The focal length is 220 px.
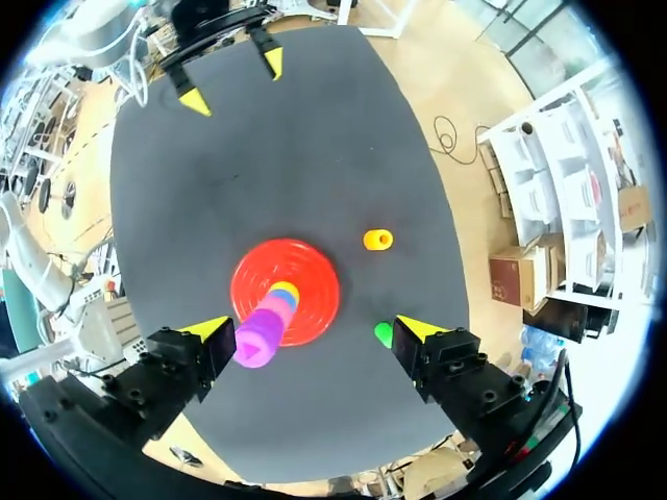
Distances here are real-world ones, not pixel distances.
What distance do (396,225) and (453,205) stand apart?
1.062 m

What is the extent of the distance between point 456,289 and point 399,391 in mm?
238

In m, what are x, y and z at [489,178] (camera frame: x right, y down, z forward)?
(1.166, -0.451, 1.152)

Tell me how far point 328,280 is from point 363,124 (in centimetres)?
27.7

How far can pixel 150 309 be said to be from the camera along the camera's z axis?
331 mm

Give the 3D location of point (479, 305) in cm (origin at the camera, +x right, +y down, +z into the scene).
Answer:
(108.0, 42.4, 117.1)

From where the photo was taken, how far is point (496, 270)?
43.35 inches

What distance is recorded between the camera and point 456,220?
45.29 inches

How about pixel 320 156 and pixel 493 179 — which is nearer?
pixel 320 156

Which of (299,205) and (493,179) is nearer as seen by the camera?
(299,205)

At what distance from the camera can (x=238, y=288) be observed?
322 millimetres

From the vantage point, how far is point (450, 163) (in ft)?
3.747

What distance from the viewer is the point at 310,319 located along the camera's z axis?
0.325 m

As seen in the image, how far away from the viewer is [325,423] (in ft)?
1.155

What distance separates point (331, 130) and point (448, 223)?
0.879 feet

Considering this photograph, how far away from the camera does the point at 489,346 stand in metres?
1.186

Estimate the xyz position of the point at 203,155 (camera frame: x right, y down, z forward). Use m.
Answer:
(-0.212, -0.159, 0.335)

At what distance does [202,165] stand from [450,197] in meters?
1.289

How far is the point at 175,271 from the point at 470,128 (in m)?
1.783

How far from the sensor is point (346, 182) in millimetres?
348

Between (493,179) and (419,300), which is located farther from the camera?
(493,179)
